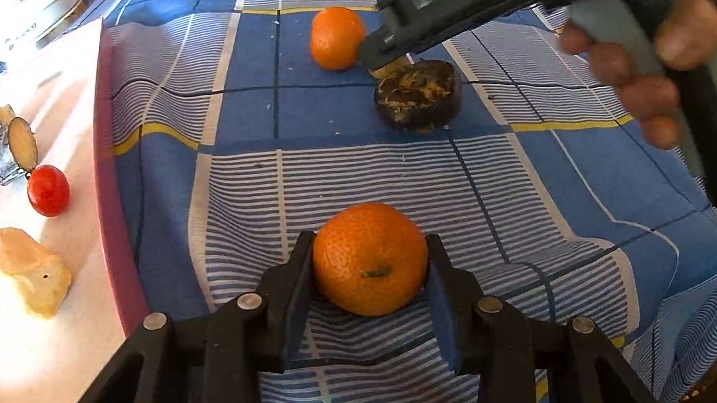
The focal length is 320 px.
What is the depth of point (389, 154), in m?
0.165
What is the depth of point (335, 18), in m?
0.187
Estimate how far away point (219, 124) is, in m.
0.163
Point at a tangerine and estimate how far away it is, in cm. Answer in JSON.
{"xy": [369, 251], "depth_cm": 9.5}
